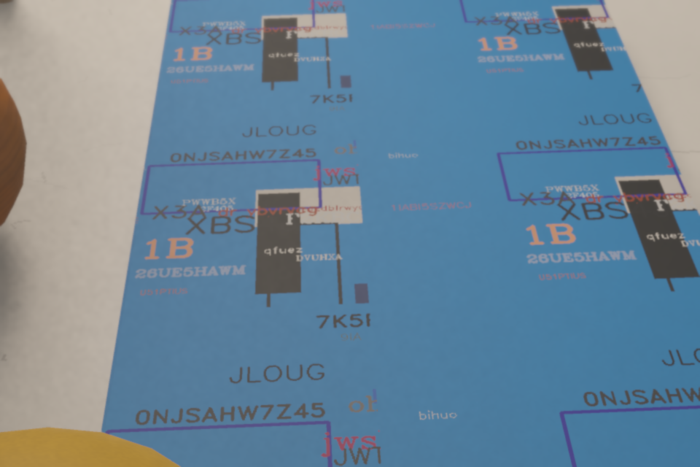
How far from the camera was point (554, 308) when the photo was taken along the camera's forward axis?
0.864 ft

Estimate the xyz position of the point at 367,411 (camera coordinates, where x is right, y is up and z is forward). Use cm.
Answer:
(0.4, -3.6, 24.0)

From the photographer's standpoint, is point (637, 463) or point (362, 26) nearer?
point (637, 463)

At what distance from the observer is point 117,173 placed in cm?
33.2

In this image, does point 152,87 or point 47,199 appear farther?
point 152,87

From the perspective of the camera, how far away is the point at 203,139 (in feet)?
1.04

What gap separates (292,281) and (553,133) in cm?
9.0

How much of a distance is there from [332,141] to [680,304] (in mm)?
103

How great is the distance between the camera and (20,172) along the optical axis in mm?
292

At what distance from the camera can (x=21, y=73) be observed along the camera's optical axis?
1.230 ft

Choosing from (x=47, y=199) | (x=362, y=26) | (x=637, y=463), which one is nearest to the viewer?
(x=637, y=463)

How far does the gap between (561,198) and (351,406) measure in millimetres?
87

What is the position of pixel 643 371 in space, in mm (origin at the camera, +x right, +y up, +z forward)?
(62, -29, 248)

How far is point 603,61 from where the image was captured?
1.136 feet

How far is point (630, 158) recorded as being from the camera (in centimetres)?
30.8

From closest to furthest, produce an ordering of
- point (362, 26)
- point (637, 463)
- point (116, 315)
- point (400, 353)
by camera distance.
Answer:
point (637, 463), point (400, 353), point (116, 315), point (362, 26)

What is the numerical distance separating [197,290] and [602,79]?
140 mm

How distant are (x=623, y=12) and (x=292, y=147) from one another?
0.15 meters

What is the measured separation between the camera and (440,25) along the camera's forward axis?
365 mm

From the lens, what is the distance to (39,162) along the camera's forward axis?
1.104ft

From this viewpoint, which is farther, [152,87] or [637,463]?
[152,87]

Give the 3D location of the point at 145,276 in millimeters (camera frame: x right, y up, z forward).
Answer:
(-48, -10, 274)

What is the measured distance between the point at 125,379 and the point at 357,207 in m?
0.08
